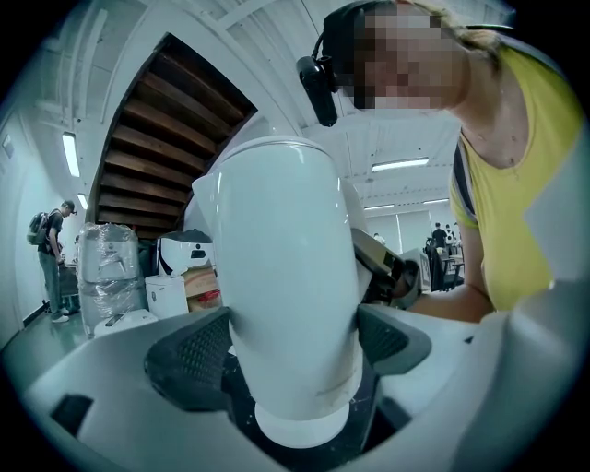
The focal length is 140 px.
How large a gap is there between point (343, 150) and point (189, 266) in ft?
9.869

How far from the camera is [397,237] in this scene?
5.434m

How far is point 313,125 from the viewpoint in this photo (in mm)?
1764

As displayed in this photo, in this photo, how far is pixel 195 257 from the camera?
3.941 ft

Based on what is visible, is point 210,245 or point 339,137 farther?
point 339,137

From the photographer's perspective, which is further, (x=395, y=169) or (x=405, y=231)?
(x=405, y=231)

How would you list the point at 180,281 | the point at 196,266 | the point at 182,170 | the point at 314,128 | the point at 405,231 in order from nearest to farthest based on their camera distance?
1. the point at 180,281
2. the point at 196,266
3. the point at 182,170
4. the point at 314,128
5. the point at 405,231

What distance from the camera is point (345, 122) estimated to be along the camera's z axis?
5.205 feet

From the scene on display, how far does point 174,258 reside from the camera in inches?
40.94

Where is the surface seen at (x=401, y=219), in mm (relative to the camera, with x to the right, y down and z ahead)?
(4904, -783, 5460)

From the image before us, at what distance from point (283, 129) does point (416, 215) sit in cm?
683.0

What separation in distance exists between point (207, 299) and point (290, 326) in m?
1.237

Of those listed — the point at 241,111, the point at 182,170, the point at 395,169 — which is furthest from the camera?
the point at 395,169

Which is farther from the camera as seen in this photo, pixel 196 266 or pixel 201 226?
pixel 201 226

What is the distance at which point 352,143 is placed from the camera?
7.127 feet

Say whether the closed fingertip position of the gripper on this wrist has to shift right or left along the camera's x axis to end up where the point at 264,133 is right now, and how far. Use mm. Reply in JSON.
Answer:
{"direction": "left", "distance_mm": 371}

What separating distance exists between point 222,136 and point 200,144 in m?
0.294

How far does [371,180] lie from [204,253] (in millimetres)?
3452

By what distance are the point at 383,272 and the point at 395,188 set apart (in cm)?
532.4

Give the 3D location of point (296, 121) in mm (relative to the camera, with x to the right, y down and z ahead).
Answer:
(28, -1691, 1691)

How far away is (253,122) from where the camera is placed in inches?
59.94

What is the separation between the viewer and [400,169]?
280.8cm

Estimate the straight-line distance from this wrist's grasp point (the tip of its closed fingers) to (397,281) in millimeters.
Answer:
160

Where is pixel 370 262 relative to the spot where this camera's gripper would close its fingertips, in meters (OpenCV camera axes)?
(0.089, -0.021, 0.055)

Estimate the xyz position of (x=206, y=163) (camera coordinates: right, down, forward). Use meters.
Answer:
(-1.172, -0.985, 1.566)

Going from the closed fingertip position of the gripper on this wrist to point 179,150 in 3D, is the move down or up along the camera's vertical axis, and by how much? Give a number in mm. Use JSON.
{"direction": "up", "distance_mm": 1082}

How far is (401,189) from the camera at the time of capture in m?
4.034
